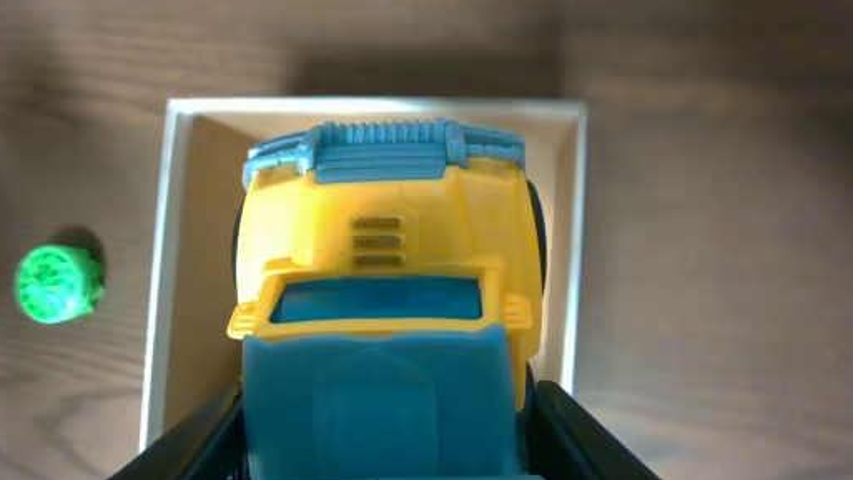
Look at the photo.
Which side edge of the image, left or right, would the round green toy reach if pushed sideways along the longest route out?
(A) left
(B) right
(B) right
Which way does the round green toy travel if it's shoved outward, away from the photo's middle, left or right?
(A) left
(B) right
(A) left
